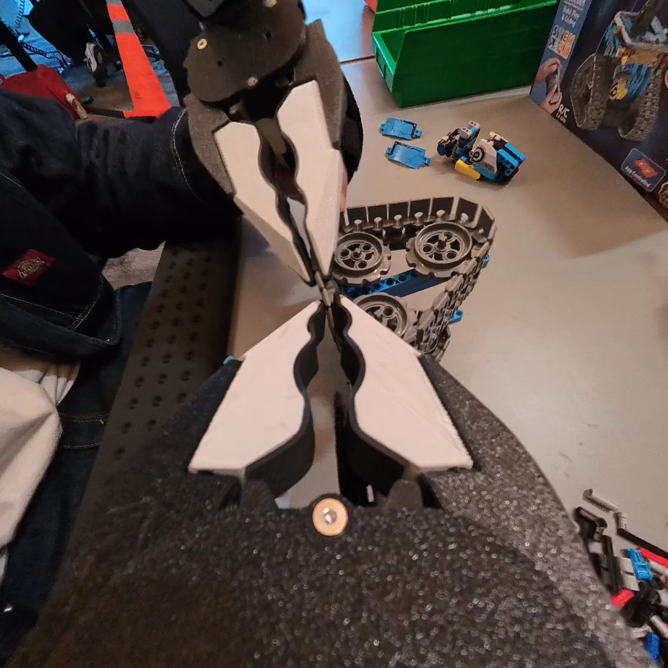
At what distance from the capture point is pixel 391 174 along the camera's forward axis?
0.426 m

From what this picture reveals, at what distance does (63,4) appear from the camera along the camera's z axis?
7.130 feet

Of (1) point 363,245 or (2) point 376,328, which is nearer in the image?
(2) point 376,328

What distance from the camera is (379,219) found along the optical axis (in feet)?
0.584

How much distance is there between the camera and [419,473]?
0.063m

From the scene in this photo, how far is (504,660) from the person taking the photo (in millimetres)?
38

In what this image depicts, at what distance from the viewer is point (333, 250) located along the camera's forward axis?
0.498 feet

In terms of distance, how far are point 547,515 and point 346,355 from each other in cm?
6.7

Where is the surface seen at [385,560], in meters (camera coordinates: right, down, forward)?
(0.008, 0.036, 0.046)

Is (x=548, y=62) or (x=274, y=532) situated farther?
(x=548, y=62)

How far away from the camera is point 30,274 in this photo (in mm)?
285

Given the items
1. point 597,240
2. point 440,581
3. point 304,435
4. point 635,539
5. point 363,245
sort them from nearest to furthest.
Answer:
point 440,581
point 304,435
point 363,245
point 635,539
point 597,240

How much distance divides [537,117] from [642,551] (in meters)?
0.559

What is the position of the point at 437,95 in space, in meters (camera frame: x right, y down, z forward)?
(0.179, -0.414, 0.500)

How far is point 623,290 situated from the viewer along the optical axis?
0.292m

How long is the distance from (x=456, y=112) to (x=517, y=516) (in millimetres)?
616

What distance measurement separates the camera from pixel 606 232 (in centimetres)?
33.0

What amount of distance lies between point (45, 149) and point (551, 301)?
21.06 inches

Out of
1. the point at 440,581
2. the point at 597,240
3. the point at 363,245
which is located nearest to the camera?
the point at 440,581

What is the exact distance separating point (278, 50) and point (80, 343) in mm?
359

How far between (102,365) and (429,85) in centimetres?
66.3

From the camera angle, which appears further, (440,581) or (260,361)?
(260,361)

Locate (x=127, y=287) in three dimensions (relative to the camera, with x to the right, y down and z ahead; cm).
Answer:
(-32.9, -7.4, 45.9)
